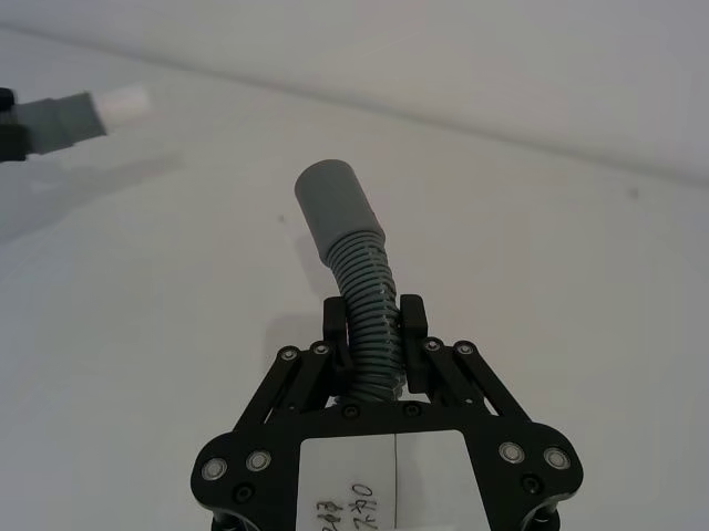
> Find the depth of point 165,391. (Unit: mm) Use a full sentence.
In this image, the depth of point 165,391 is roughly 213 millimeters.
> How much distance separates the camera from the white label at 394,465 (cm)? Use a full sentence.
Relative to the camera, the white label at 394,465 sits at a depth of 10.6 centimeters.
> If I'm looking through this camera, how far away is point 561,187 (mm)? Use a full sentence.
The range from the camera to point 561,187 is 288 millimeters.
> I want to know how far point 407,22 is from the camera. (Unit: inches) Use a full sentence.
The z-distance from the camera to point 407,22 is 13.2 inches.
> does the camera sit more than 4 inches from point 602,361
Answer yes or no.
yes
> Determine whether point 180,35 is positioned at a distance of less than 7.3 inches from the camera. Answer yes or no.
no
